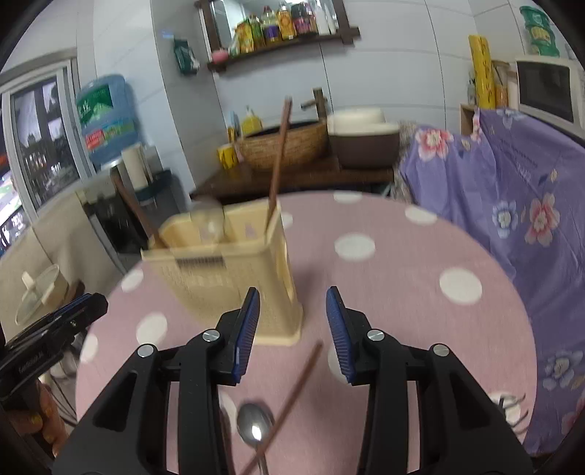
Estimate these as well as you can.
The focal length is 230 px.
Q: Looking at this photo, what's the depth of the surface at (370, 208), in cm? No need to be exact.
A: 47 cm
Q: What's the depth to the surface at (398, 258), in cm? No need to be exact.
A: 33 cm
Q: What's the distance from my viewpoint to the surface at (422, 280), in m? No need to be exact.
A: 0.28 m
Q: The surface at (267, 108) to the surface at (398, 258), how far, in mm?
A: 1021 mm
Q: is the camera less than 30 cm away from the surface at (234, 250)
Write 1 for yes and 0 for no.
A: 1
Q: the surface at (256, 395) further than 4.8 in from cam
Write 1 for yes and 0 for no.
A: 1
